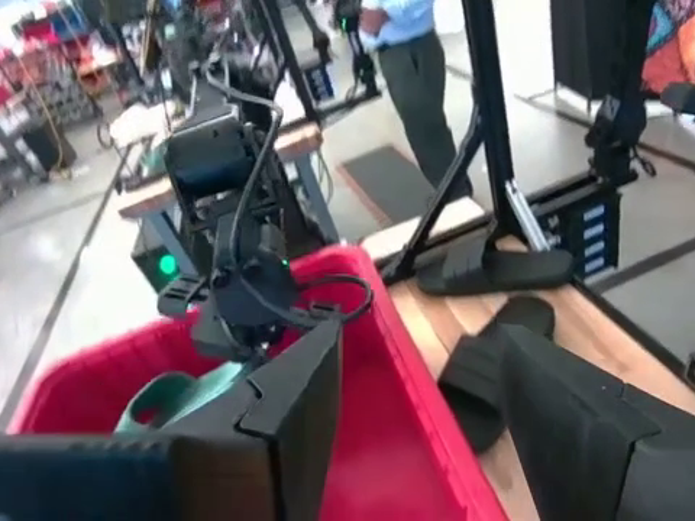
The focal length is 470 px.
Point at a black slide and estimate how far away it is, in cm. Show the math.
Position in the image: (479, 269)
Edges: (419, 270), (572, 258)
Apparent size = sqrt((572 - 419)^2 + (270 - 258)^2) = 153 px
Actual size: about 25.8 cm
Distance = focal length * actual size / apparent size = 470 * 25.8 / 153 = 79.3 cm
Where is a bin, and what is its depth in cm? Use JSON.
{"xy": [406, 475], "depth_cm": 55.0}
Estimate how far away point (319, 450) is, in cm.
8.4
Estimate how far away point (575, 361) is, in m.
0.081
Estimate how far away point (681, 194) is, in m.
2.417
